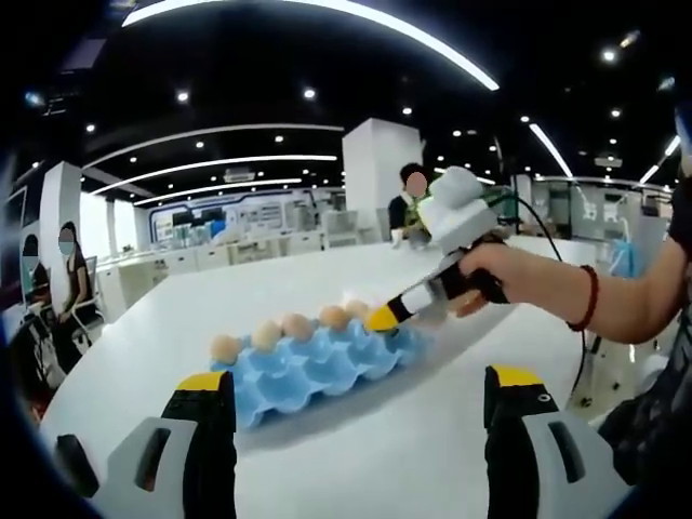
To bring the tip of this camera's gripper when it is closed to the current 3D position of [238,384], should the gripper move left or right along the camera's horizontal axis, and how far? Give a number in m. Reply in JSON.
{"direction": "left", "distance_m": 0.118}

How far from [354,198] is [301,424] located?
4282 mm

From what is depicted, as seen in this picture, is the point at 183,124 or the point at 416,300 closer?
the point at 416,300

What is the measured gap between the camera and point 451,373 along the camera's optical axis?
0.226 metres

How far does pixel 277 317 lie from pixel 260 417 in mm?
281

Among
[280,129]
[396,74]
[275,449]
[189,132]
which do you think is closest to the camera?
[275,449]

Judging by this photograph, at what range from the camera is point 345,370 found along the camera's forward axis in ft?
0.696

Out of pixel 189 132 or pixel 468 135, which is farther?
pixel 468 135

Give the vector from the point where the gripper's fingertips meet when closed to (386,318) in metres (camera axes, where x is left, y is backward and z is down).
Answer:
(-0.036, -0.120, 0.009)

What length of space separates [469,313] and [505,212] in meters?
2.059

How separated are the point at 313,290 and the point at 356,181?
3833 mm

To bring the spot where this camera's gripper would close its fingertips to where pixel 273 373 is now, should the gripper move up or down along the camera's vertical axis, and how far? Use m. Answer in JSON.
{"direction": "down", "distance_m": 0.058}

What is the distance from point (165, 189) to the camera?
4.690 m

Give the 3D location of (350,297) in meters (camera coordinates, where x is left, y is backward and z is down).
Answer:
(0.009, -0.422, 0.062)

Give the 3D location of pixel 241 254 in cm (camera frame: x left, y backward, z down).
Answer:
(178.8, -329.9, -15.0)

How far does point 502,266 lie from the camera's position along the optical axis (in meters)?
0.186

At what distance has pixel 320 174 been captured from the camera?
5.957 m

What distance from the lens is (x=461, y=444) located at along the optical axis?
5.05 inches

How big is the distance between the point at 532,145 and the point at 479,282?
5.905m

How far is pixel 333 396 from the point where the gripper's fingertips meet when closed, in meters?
0.123

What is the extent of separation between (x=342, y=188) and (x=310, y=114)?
9.618 ft

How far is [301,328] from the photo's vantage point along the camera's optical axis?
0.879 feet

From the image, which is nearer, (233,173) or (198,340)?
(198,340)

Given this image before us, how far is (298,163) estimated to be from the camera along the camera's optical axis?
5.619 metres

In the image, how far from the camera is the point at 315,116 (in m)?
3.416

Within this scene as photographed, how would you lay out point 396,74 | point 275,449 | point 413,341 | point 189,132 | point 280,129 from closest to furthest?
point 275,449
point 413,341
point 396,74
point 189,132
point 280,129

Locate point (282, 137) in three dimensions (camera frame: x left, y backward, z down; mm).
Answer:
(1590, -4300, -2756)
